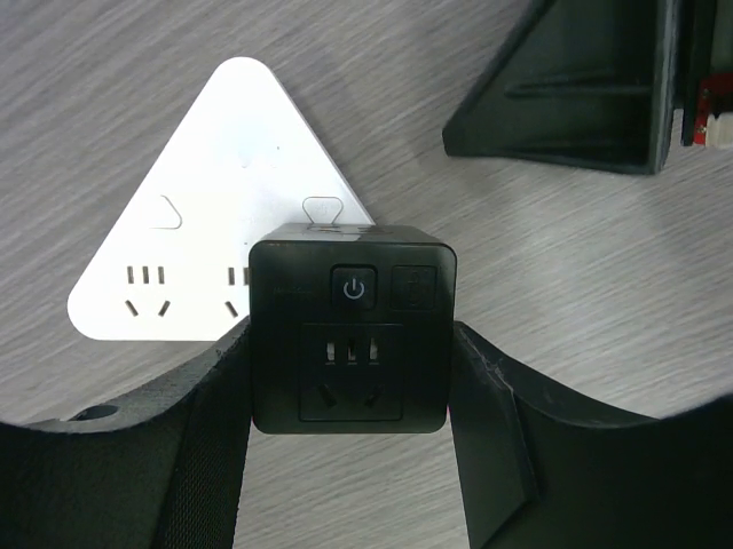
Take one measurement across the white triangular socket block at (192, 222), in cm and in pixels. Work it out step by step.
Real size ≈ 12.7 cm
Endpoints: (69, 314), (312, 133)
Size in pixels = sqrt((312 - 69)^2 + (314 - 133)^2) = 303 px
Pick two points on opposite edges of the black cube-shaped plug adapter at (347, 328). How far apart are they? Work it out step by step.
Real size ≈ 5.6 cm
Endpoints: (251, 328), (451, 328)
Size in pixels = 451 - 251 = 200 px
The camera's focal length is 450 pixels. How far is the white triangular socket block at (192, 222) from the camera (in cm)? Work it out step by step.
Distance = focal length * real size / size in pixels = 450 * 12.7 / 303 = 18.9 cm
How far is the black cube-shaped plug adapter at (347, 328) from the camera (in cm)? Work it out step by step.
Distance = focal length * real size / size in pixels = 450 * 5.6 / 200 = 12.6 cm
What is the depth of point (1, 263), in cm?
25.8
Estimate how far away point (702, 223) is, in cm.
19.9
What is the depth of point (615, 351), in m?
0.211
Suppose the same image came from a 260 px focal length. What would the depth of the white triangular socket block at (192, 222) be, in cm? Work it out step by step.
Distance = focal length * real size / size in pixels = 260 * 12.7 / 303 = 10.9 cm
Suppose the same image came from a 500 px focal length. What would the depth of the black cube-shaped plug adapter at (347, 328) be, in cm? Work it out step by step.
Distance = focal length * real size / size in pixels = 500 * 5.6 / 200 = 14.0 cm
